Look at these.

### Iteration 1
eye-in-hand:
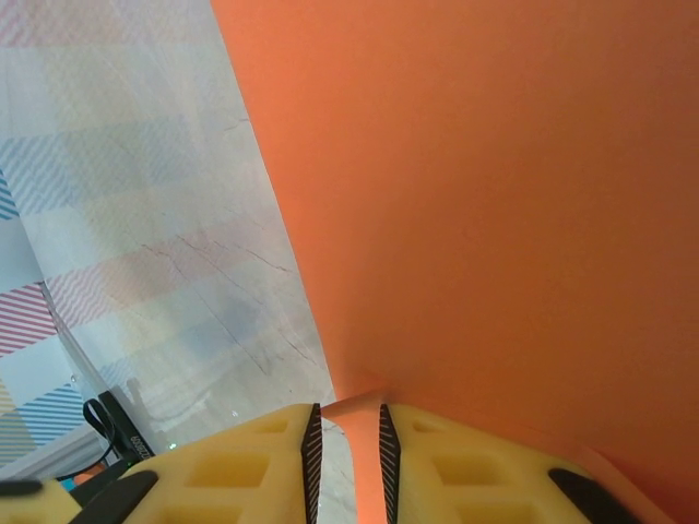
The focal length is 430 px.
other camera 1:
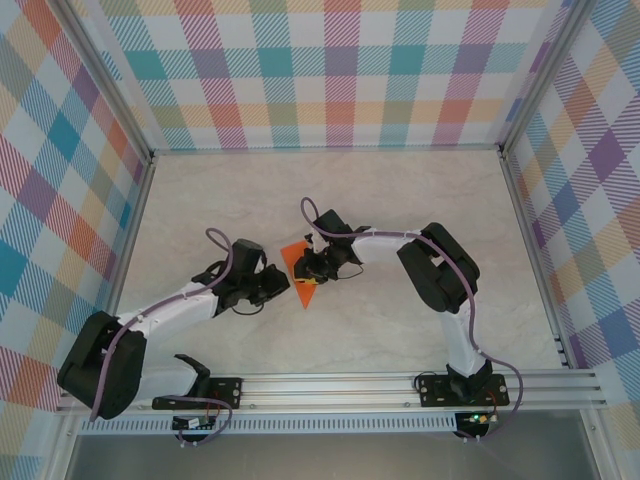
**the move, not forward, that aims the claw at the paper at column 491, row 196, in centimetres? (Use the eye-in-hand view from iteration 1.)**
1.9 centimeters right, 5.5 centimeters up


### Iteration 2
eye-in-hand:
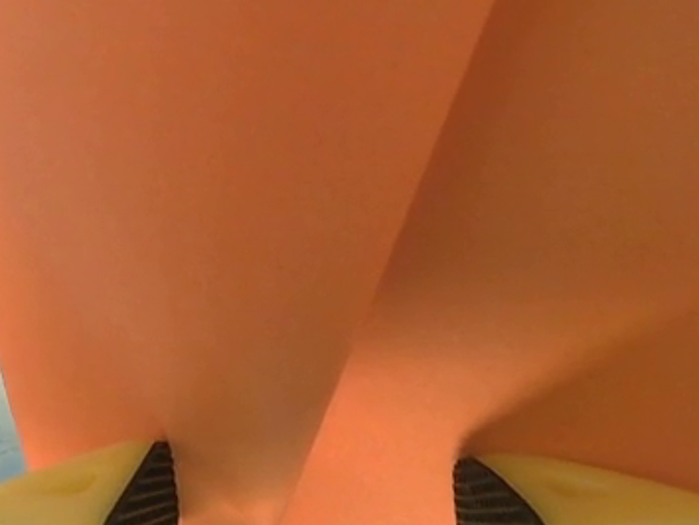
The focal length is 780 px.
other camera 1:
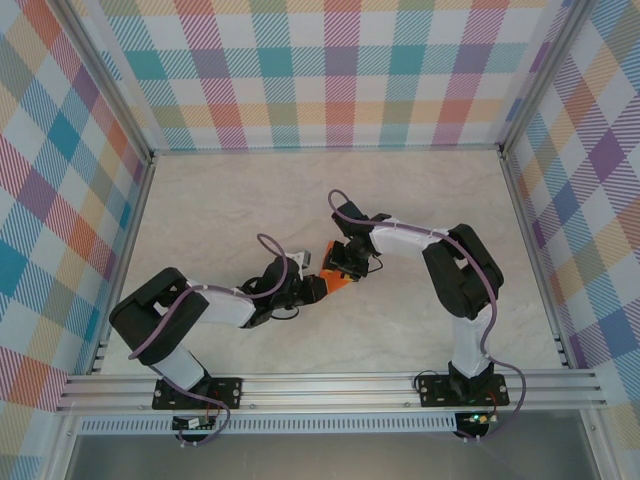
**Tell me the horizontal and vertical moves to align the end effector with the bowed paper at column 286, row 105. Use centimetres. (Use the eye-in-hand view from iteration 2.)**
0.4 centimeters left, 4.8 centimeters up

